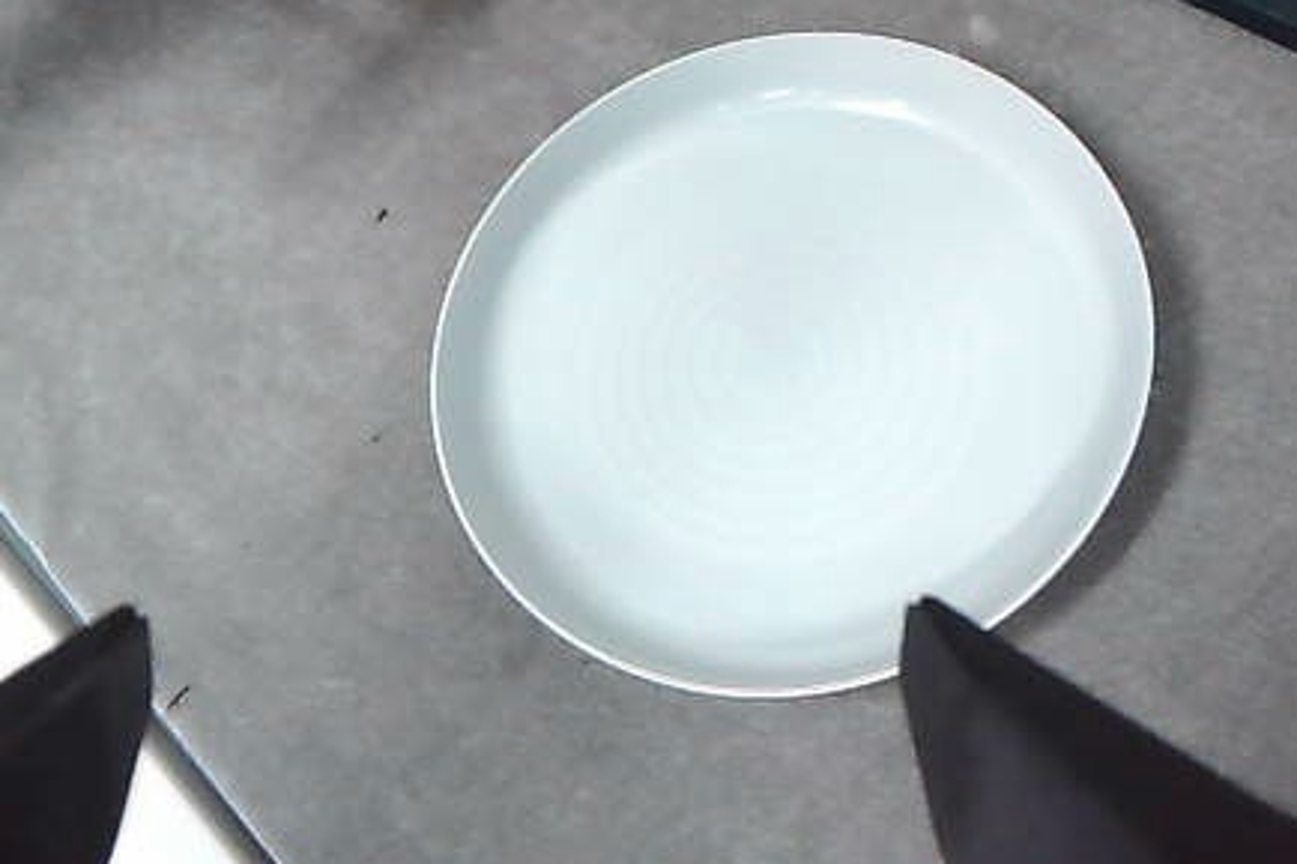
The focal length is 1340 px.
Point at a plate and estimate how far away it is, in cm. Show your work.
Location: (790, 369)
Edge pixels: (463, 525), (1118, 198)
Apparent size = sqrt((1118 - 463)^2 + (525 - 198)^2) = 732 px
Real size ≈ 18.5 cm
Distance from the camera = focal length * real size / apparent size = 1340 * 18.5 / 732 = 33.9 cm
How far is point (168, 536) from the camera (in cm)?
41.0
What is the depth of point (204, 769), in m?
0.372
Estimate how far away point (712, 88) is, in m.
0.393
